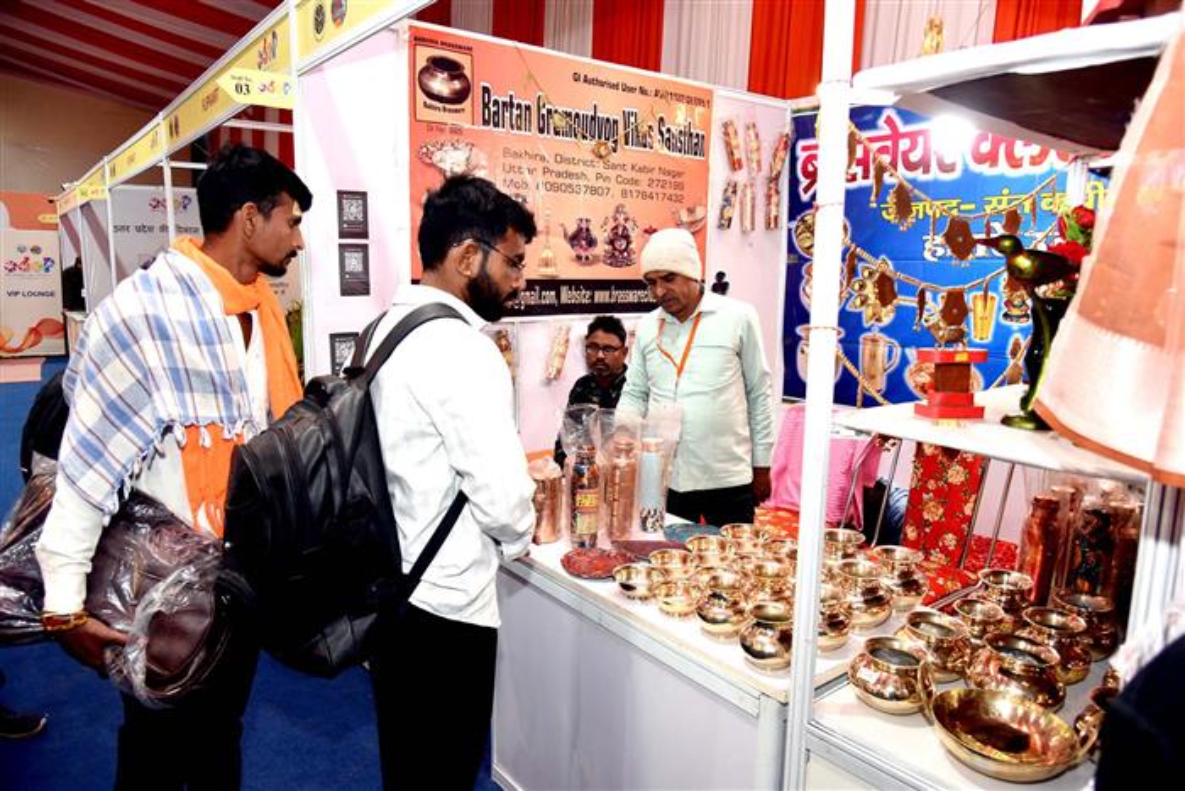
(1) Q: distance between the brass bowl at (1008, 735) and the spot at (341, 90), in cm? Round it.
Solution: Between the brass bowl at (1008, 735) and the spot at (341, 90), the distance is 216 centimetres.
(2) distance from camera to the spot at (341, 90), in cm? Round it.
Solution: In this image, the depth of the spot at (341, 90) is roughly 257 centimetres.
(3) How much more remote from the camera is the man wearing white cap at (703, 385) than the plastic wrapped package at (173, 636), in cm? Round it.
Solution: Subtracting the depth of the plastic wrapped package at (173, 636) from that of the man wearing white cap at (703, 385) gives 98 centimetres.
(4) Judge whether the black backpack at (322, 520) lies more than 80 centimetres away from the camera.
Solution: yes
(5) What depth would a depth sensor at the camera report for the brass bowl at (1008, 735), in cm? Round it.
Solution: Looking through the camera, the brass bowl at (1008, 735) is about 123 centimetres away.
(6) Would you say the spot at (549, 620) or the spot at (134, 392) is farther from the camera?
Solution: Of the two, the spot at (549, 620) and the spot at (134, 392), the farther is the spot at (549, 620).
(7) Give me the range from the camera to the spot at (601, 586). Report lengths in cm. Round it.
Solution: The range from the camera to the spot at (601, 586) is 173 centimetres.
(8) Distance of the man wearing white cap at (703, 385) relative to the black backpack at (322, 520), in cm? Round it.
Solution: Between the black backpack at (322, 520) and the man wearing white cap at (703, 385), the distance is 126 centimetres.
